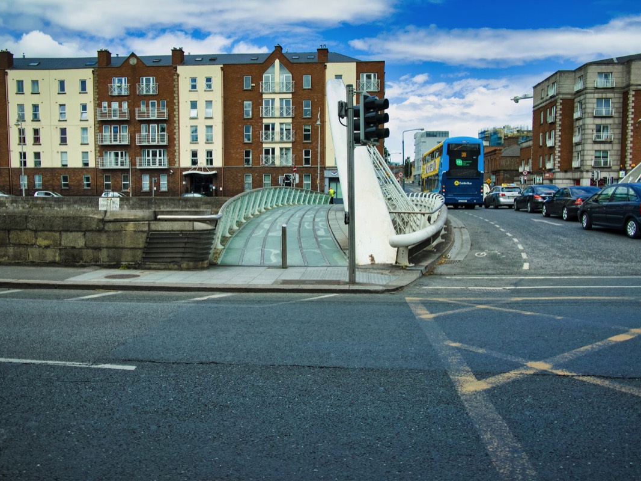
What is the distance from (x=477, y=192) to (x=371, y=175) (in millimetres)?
23869

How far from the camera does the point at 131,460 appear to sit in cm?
338

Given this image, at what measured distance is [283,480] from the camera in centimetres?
315

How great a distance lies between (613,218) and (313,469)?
4.21 metres

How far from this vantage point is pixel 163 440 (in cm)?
365

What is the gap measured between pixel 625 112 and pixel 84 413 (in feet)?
13.6

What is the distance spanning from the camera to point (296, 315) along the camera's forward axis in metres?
7.55

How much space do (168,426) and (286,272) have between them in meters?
8.08

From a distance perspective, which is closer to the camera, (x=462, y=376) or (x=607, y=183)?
(x=462, y=376)

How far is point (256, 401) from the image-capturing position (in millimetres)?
4271

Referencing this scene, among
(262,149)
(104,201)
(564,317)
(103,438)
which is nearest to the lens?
(103,438)

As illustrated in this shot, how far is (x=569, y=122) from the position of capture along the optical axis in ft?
14.9

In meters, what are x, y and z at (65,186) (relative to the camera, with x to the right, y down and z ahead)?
(-30.64, -6.52, 64.85)

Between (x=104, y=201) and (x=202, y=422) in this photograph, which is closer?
(x=202, y=422)

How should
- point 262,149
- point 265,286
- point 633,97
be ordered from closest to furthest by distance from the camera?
point 633,97
point 265,286
point 262,149

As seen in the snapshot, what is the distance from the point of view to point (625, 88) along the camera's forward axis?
261 cm

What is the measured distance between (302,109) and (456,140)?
33344 millimetres

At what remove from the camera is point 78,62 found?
66.2m

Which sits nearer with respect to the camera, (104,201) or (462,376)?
(462,376)

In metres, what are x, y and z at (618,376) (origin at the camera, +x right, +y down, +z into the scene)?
(2.42, 1.10, 4.41)

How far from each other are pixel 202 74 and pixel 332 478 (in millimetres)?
64521

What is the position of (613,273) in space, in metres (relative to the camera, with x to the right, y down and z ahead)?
(5.97, 0.68, 11.09)

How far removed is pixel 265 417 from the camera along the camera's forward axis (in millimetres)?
3986
